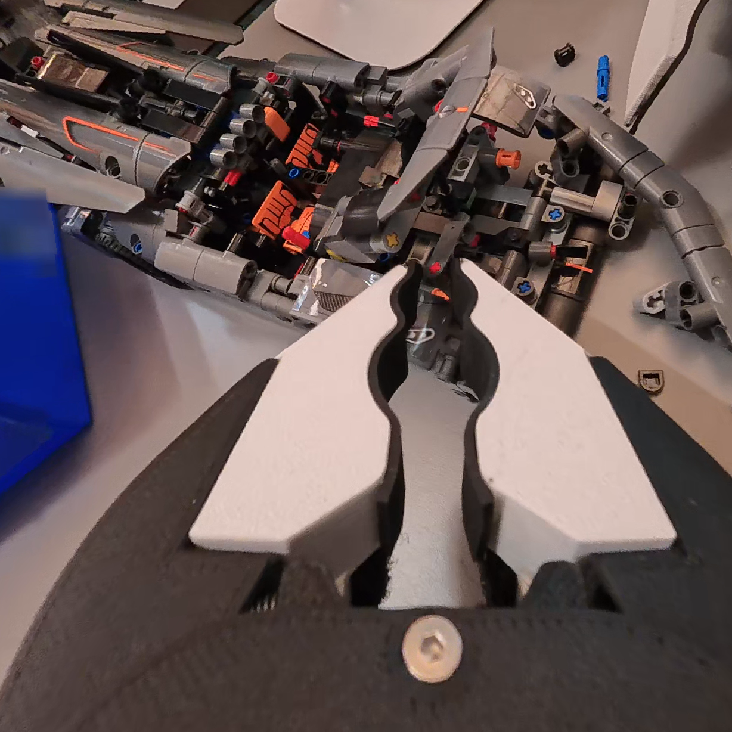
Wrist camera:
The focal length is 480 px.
The surface at <731, 219> — depth, in millimetres? 153
The lego car at <335, 177> is less than 110 millimetres from camera, true? (yes/no) no
Which is nearer in depth, the surface at <232, 112> or the surface at <635, 518>? surface at <635, 518>
What's farther from the viewpoint: the surface at <245, 266> or the surface at <446, 368>? surface at <245, 266>
